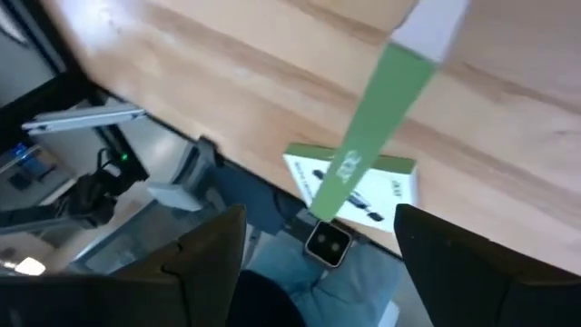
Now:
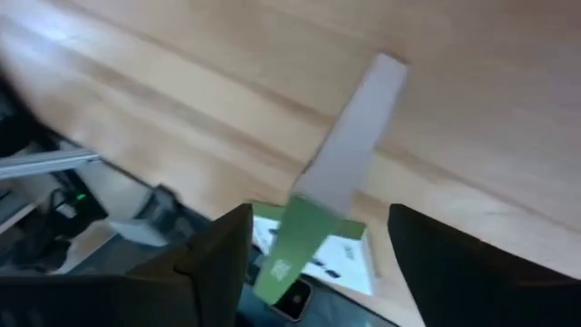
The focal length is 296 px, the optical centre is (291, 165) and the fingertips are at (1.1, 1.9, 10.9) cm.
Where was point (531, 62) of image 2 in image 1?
out of view
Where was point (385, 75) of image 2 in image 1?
out of view
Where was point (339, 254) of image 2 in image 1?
[387, 192]
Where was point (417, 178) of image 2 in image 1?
[478, 98]
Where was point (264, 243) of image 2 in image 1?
[307, 189]
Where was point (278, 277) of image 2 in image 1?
[344, 177]
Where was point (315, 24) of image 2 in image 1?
out of view
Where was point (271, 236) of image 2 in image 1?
[316, 181]
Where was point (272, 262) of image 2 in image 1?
[340, 159]
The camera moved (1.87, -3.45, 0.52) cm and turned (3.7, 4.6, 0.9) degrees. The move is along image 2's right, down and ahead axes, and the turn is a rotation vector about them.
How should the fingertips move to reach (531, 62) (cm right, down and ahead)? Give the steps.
Same point in image 1: out of view, so can't triangulate
Depth ≈ 10.3 cm
Right of the camera ≈ 8.5 cm
Down from the camera ≈ -3.7 cm
From the fingertips = (right, down, depth) − fingertips = (8.5, -3.7, 10.3) − (1.1, 1.9, 10.9) = (7.4, -5.6, -0.6) cm
Would the fingertips close on that exact spot? no
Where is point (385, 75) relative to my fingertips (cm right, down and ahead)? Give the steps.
Same point in image 1: out of view, so can't triangulate
Depth ≈ 11.5 cm
Right of the camera = (x − centre x) × depth ÷ focal length = (385 − 291) × 11.5 ÷ 296 = 3.7 cm
Down from the camera = (y − centre y) × depth ÷ focal length = (75 − 165) × 11.5 ÷ 296 = -3.5 cm
From the fingertips = (right, down, depth) − fingertips = (3.7, -3.5, 11.5) − (1.1, 1.9, 10.9) = (2.6, -5.4, 0.6) cm
Would the fingertips close on that exact spot? no
